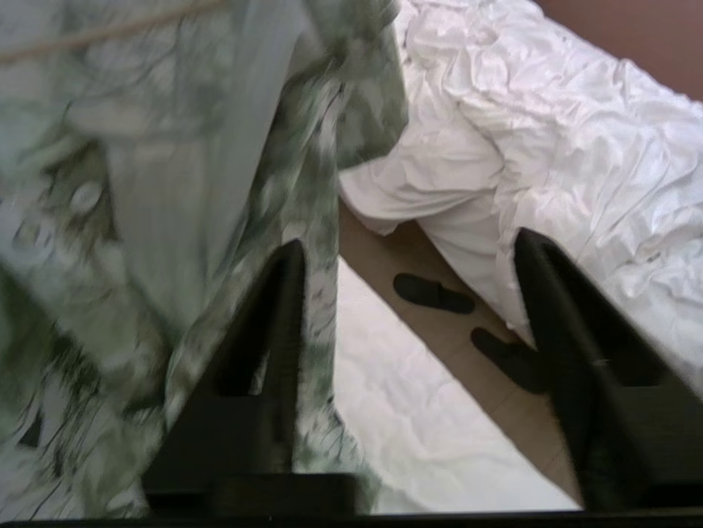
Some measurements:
Find the distance between the spot at pixel 485,206 and the camera.
=> 1.15 m.
Estimate the distance from the camera to the spot at pixel 354,321.
=> 0.77 m.
Quick one: depth of the spot at pixel 515,395?
=> 1.42 m.
If you measured straight from the spot at pixel 534,400 to the spot at pixel 464,144 with a ruler, what would you get?
=> 0.80 m.
Need to know if the spot at pixel 464,144 is further from the camera than the spot at pixel 534,400. (Y/N)
=> N.
Length of the straight line joining the spot at pixel 666,116 and the spot at pixel 354,321?
=> 1.15 m.
